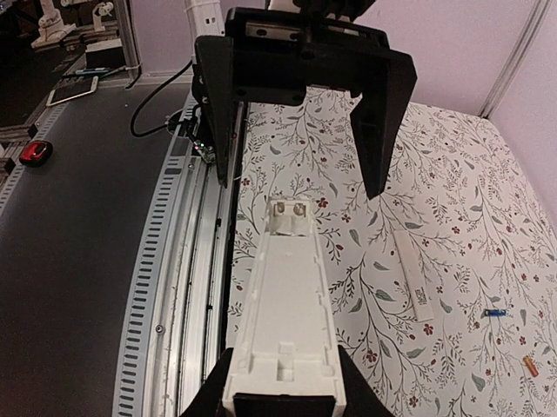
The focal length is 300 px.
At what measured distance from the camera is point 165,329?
334 mm

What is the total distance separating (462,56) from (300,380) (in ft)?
2.837

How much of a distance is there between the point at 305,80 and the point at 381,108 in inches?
2.31

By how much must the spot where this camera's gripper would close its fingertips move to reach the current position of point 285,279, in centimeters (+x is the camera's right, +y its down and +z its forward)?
(0.1, -2.7, 1.0)

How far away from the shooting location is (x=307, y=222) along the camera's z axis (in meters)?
0.151

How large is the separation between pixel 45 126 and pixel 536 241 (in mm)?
1138

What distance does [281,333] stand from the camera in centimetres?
7.8

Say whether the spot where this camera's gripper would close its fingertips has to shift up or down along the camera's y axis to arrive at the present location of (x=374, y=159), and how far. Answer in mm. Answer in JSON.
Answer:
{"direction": "up", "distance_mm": 81}

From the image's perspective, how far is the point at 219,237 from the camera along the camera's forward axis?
42.6 cm

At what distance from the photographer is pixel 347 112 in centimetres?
62.8

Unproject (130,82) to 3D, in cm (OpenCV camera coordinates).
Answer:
(-37.8, -31.4, 64.1)

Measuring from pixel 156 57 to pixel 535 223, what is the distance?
986 millimetres

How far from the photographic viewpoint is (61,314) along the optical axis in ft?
1.048

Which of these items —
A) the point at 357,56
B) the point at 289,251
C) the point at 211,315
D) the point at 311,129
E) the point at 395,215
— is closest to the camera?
the point at 289,251

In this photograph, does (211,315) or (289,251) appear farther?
(211,315)

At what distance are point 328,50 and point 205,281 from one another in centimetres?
32.2

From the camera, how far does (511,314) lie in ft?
1.214

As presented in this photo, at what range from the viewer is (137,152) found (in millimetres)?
506

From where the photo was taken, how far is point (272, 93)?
191mm

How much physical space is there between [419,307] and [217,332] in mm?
279

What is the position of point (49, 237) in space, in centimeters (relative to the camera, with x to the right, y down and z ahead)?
(-37.9, 5.0, 38.5)

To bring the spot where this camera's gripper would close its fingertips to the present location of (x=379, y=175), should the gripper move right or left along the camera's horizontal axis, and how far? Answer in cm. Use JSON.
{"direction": "right", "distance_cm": 5.5}

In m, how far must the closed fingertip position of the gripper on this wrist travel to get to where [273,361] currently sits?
0.028

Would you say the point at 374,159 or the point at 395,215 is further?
the point at 395,215

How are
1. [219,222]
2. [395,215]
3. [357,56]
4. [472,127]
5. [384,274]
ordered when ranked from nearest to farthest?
[357,56] < [384,274] < [219,222] < [395,215] < [472,127]

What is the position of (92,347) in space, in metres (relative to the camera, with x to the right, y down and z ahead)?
(-0.242, 0.183, 0.303)

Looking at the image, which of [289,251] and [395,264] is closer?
[289,251]
